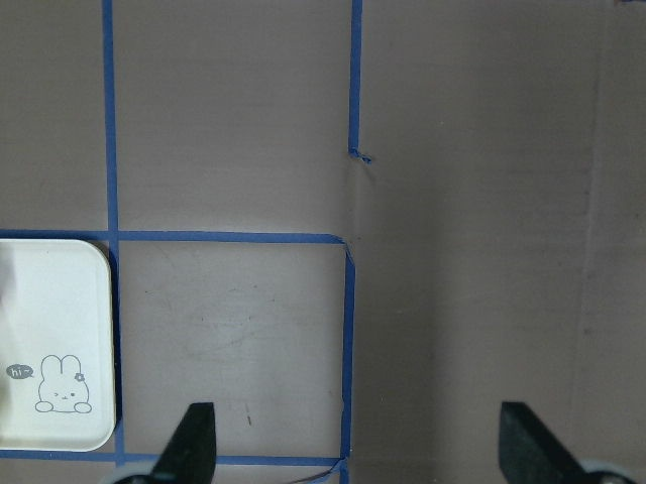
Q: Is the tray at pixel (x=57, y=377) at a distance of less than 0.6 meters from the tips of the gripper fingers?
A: yep
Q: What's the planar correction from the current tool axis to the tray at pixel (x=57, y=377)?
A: left by 0.295 meters, then down by 0.118 meters
